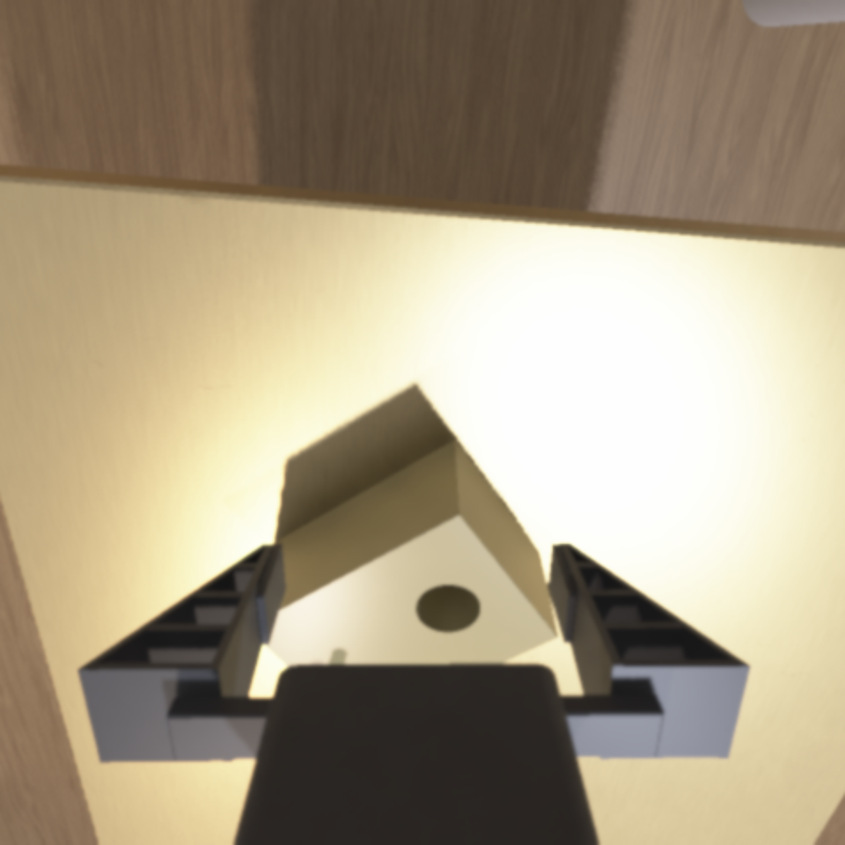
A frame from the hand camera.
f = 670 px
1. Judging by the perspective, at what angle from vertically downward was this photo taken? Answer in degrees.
29
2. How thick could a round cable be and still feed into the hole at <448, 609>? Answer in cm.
3.1
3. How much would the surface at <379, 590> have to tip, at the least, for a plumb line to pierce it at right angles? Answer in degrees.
0
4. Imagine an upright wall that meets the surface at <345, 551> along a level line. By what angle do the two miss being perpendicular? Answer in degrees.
90
